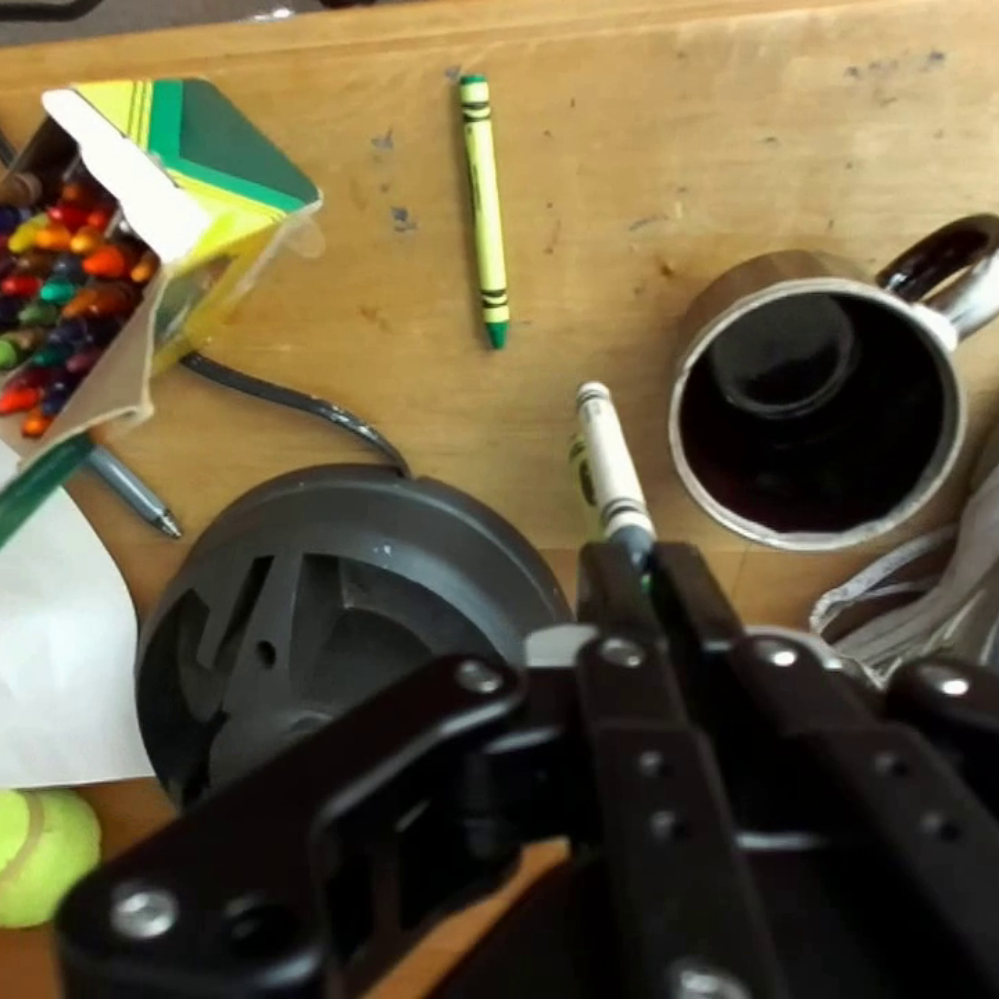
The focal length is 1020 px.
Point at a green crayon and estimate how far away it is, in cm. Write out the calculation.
Position in the image: (476, 95)
Edges: (472, 76), (498, 346)
Apparent size = sqrt((498 - 472)^2 + (346 - 76)^2) = 271 px
True size ≈ 8.7 cm
Distance = focal length * true size / apparent size = 1020 * 8.7 / 271 = 32.7 cm
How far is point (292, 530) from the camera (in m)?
0.349
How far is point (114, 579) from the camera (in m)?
0.423
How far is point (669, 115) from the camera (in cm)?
32.3
